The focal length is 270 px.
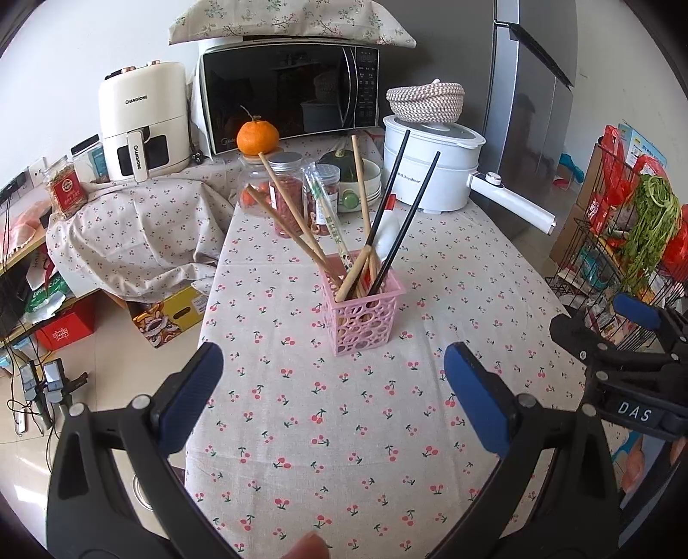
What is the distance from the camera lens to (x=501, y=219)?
30.76 inches

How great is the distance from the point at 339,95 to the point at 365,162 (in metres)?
0.206

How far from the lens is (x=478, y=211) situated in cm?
56.3

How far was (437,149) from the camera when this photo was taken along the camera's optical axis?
0.435 m

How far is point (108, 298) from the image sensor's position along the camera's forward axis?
29.42 inches

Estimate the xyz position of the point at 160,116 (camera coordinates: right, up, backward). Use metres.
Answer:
(-0.385, 0.343, -0.423)

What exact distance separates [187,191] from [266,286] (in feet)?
1.086

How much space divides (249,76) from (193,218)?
353mm

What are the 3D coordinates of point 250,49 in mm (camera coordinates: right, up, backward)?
(-169, 461, -387)

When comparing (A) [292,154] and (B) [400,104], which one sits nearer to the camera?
(A) [292,154]

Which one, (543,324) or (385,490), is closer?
(385,490)

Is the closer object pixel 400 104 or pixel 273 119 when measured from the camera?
pixel 400 104

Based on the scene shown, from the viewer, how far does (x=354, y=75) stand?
20.98 inches

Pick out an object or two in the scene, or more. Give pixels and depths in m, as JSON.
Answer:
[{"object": "cherry-print tablecloth", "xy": [344, 430], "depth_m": 0.238}, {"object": "white spoon", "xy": [389, 234], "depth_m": 0.265}, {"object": "pink perforated utensil basket", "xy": [365, 317], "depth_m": 0.271}, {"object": "air fryer", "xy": [142, 120], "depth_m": 0.396}]

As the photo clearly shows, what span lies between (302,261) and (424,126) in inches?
15.27

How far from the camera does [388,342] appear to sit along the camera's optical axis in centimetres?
32.0

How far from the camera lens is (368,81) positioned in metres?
0.561

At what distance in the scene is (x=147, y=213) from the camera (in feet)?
1.575
